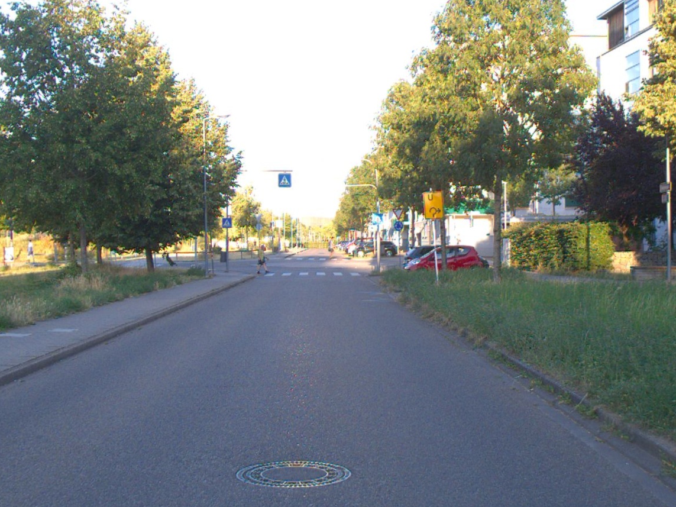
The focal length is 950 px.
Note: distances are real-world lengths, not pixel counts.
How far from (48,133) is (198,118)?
65.1ft

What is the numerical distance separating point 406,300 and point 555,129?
5.98m

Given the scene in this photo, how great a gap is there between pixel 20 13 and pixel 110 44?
8.51 ft

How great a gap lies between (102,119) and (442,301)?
1511cm

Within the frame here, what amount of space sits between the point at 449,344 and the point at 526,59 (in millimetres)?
12598

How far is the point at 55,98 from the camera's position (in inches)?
1001

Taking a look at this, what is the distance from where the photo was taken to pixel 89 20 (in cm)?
2704

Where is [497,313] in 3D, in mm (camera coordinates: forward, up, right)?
(14384, -864, 2400)

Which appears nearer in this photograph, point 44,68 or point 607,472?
point 607,472

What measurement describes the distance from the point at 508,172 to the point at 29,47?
43.9 ft

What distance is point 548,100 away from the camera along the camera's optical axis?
1006 inches

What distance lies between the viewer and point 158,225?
44.5 m

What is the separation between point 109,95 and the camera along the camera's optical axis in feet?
88.0

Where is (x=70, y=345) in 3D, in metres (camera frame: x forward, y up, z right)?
(14.62, -1.34, -4.08)

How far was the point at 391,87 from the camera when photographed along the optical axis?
37965 mm

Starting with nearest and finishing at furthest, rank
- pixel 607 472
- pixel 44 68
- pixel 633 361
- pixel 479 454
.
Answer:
pixel 607 472 < pixel 479 454 < pixel 633 361 < pixel 44 68

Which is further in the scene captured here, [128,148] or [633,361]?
[128,148]

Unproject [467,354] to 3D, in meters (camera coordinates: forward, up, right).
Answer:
(13.90, -1.39, 1.88)

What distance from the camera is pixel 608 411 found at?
8.17 m

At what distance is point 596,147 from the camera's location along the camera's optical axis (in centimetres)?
3878

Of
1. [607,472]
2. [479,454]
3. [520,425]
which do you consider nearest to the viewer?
[607,472]

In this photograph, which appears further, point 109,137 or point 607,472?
point 109,137

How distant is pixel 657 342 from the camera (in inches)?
335
